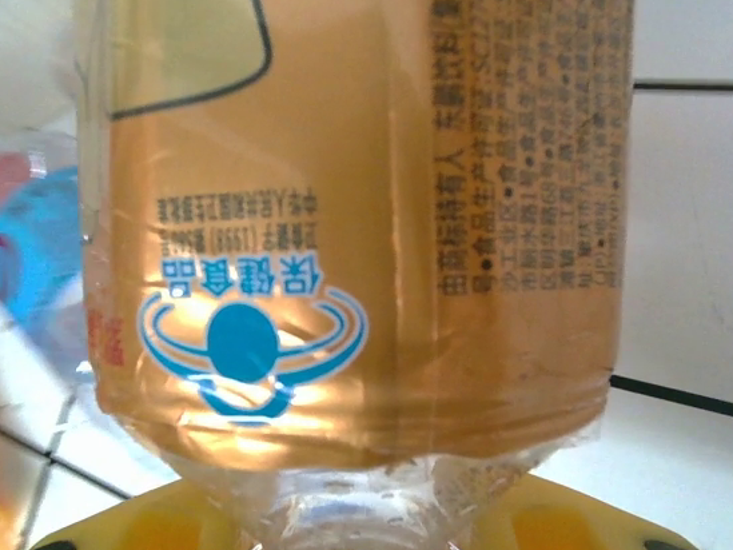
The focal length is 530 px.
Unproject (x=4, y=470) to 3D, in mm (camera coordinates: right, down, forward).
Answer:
(-180, 97, 250)

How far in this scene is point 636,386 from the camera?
0.533 feet

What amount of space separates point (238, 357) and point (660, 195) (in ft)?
0.540

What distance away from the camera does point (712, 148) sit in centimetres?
17.1

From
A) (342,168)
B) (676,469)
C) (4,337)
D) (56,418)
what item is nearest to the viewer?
(342,168)

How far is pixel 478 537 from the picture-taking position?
63mm

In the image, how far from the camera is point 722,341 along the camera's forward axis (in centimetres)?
15.8

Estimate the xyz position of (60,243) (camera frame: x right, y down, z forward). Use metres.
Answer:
(-0.100, -0.010, 0.168)

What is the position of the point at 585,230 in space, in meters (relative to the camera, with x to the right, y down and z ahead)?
(0.026, -0.005, 0.064)

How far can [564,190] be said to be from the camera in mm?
62

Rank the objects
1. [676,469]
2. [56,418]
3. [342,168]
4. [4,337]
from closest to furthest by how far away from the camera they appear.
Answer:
[342,168] < [676,469] < [56,418] < [4,337]

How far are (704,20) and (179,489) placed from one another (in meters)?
0.211

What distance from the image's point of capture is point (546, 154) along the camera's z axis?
60 mm

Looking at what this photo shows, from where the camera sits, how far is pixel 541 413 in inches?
2.54

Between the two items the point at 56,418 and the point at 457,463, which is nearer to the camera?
the point at 457,463

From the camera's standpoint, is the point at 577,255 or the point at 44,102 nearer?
the point at 577,255

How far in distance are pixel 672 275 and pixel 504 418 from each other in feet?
0.435

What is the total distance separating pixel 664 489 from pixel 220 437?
148mm

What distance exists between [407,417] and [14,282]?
16.7 cm

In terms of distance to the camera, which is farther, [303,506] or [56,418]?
[56,418]

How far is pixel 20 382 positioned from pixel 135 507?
9.49 inches

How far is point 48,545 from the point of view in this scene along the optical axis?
0.060 m

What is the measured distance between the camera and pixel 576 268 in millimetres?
64
